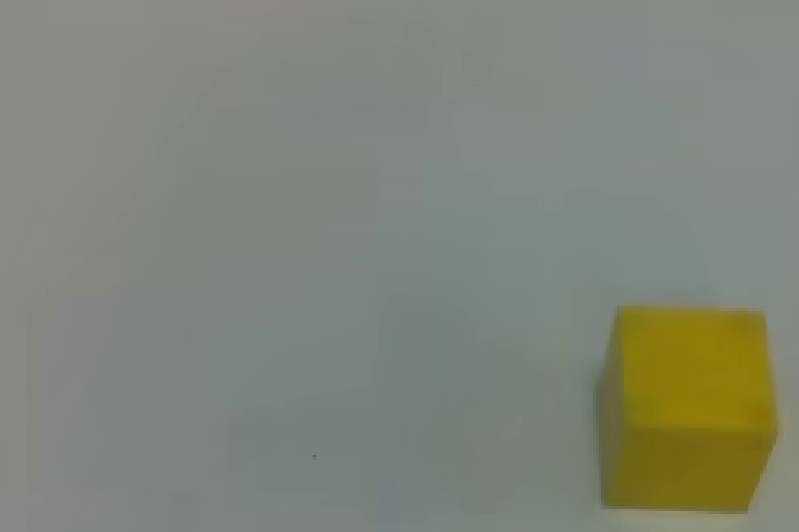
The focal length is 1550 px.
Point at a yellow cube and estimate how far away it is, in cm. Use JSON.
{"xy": [689, 407], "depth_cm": 38.7}
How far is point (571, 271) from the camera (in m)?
0.474
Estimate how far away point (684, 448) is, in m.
0.393
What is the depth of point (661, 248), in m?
0.484
